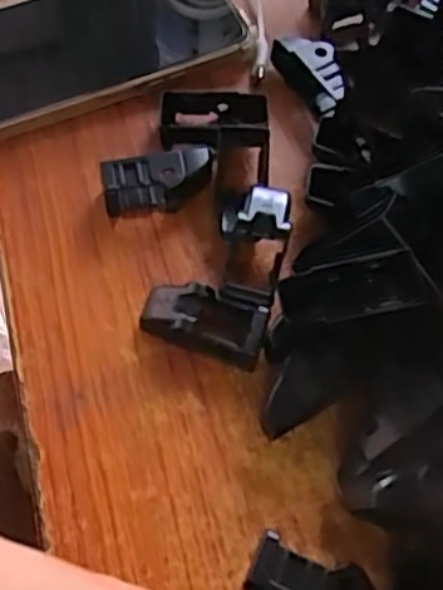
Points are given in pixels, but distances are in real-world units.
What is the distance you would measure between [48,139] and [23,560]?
20.6cm

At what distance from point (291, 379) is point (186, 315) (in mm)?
46

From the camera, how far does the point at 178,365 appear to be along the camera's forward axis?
311 mm

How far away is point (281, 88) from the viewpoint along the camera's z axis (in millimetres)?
379

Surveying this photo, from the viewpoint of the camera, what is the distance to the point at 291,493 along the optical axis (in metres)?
0.29

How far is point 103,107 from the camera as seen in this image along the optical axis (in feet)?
1.17

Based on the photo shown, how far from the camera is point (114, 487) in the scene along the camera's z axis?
0.955ft

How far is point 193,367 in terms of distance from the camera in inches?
12.26

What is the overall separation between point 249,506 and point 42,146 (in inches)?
7.25

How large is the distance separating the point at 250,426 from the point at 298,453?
20 millimetres

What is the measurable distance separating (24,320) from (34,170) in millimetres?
78

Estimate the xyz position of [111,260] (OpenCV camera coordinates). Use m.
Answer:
(-0.049, -0.016, 0.329)

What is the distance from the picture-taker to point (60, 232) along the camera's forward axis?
33.1 cm

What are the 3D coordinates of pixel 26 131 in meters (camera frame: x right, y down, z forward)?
(-0.094, -0.079, 0.349)

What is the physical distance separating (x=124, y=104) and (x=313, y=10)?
0.394 feet

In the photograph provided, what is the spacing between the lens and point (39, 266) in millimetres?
324

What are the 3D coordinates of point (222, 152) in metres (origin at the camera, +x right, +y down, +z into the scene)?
(0.000, -0.066, 0.345)

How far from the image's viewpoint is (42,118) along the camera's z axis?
34.7 cm
